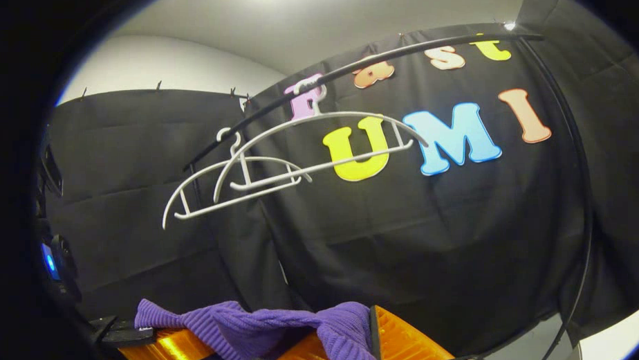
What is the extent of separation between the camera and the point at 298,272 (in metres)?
0.964

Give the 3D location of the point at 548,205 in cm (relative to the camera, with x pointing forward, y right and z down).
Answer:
(48.1, 83.0, 7.1)

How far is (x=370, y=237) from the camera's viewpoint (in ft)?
2.667

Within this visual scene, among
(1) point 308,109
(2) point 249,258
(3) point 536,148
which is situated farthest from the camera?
(1) point 308,109

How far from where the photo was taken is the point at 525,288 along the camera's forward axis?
18.94 inches

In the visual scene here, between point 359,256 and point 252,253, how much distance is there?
0.503 m

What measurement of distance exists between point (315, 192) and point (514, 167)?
0.840 meters

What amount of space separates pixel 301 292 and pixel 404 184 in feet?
2.412

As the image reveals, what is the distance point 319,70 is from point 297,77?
15.7 centimetres

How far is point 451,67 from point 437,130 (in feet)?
1.368

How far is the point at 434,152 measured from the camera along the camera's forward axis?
0.752 m

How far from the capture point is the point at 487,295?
21.62 inches

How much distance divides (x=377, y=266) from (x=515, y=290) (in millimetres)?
608

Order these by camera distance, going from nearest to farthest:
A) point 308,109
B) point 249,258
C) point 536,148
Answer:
point 536,148, point 249,258, point 308,109

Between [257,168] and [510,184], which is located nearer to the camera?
[510,184]

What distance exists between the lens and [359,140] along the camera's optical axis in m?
0.952

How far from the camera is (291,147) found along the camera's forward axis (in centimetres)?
116.9

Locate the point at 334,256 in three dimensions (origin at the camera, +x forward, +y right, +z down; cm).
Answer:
(88.3, 5.5, 36.4)

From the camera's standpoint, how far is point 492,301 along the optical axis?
536 millimetres

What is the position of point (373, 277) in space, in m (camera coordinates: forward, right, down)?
(0.772, 0.199, 0.435)

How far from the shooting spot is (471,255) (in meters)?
0.603

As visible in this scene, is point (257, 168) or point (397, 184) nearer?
point (397, 184)

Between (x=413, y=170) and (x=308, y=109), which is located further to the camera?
(x=308, y=109)
